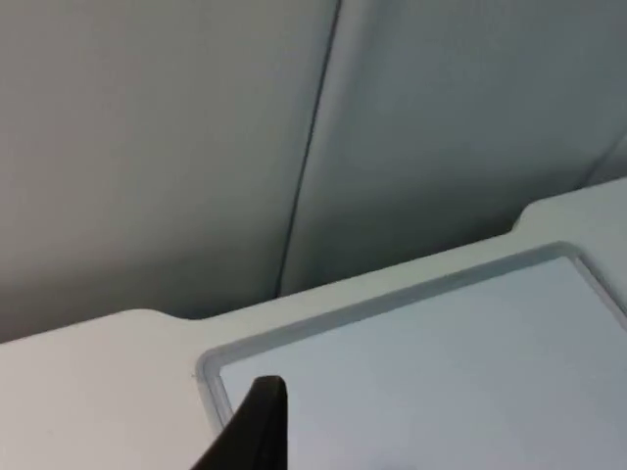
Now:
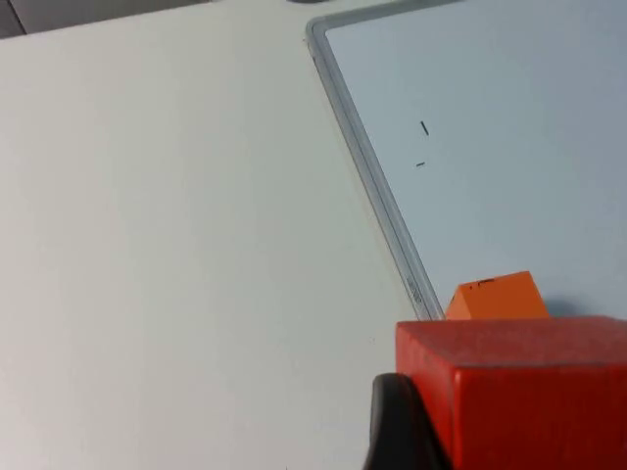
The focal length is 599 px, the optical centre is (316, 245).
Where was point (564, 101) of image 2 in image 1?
[501, 452]
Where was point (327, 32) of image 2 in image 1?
[222, 369]
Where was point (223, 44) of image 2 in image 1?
[86, 393]
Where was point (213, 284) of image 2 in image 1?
out of view
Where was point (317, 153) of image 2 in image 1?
out of view
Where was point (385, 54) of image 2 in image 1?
[293, 396]
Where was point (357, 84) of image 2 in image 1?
hidden
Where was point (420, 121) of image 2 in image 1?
out of view
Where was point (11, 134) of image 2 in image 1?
out of view
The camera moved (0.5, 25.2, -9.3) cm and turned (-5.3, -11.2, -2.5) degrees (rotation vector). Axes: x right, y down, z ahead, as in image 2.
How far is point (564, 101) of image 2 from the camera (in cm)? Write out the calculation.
Match in image 1: (501, 452)
Lens distortion: small
With the camera's turn undone = (501, 452) rotated by (5.3, 11.2, 2.5) degrees = (623, 417)
Parallax in y = 417 − 101 = 316 px
Pixels from centre = 417 − 245 = 172 px
Depth = (focal length × move down − pixels from centre × move ahead) ÷ parallax = (599 × 25.2 − 172 × (-9.3)) ÷ 316 = (15094.8 − (-1599.6)) ÷ 316 = 16694.4 ÷ 316 = 52.8 cm
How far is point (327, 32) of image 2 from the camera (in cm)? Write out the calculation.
Match in image 1: (222, 369)
Lens distortion: small
With the camera's turn undone = (222, 369) rotated by (5.3, 11.2, 2.5) degrees = (336, 309)
Parallax in y = 309 − 32 = 277 px
Pixels from centre = 309 − 245 = 64 px
Depth = (focal length × move down − pixels from centre × move ahead) ÷ parallax = (599 × 25.2 − 64 × (-9.3)) ÷ 277 = (15094.8 − (-595.2)) ÷ 277 = 15690 ÷ 277 = 56.6 cm
